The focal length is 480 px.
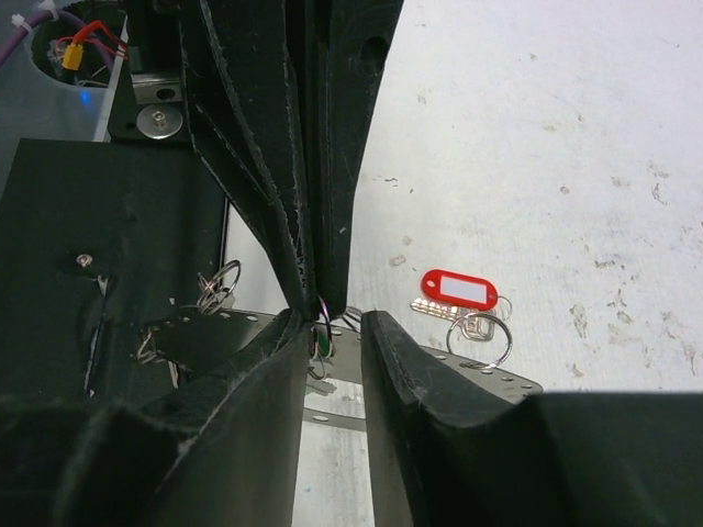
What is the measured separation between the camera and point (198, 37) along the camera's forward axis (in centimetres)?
12.9

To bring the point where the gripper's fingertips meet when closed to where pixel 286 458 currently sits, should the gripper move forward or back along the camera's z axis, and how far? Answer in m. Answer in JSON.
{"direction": "back", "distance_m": 0.036}

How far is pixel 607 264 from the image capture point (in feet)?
1.08

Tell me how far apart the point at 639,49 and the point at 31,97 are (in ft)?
1.65

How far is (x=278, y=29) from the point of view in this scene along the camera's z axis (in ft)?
0.36

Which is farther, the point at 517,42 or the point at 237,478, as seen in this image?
the point at 517,42

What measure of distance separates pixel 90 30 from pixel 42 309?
0.19 m

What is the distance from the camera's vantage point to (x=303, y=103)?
125 millimetres

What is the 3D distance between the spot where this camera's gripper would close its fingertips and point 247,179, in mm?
53

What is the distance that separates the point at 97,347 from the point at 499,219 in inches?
10.45

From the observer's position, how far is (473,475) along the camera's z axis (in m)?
0.04

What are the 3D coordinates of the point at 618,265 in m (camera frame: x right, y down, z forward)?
(0.185, 0.001, 0.332)

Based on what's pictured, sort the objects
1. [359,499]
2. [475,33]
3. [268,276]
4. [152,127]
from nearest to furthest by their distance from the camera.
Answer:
[359,499] < [268,276] < [152,127] < [475,33]

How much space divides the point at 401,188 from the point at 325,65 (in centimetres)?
21.9

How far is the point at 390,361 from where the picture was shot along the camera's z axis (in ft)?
0.33

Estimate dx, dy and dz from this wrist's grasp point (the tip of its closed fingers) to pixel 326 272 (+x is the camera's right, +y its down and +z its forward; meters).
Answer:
(-0.002, -0.015, -0.007)

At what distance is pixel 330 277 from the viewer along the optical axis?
5.62 inches

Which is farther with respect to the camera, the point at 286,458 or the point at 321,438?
the point at 321,438

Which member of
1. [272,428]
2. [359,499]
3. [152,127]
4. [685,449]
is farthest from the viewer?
[152,127]

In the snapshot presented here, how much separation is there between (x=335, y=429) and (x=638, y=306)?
21.8cm

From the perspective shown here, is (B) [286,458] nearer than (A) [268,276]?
Yes

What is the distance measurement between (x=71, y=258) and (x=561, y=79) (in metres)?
0.40

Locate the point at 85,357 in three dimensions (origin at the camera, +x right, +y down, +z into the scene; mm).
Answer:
(-145, 51, 255)

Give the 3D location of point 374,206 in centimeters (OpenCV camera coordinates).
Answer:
(1.5, -3.8, 32.4)

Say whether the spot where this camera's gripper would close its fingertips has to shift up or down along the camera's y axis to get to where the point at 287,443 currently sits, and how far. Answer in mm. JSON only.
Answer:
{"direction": "down", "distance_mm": 25}

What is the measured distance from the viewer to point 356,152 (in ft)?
0.43

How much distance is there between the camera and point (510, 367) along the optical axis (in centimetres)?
28.9
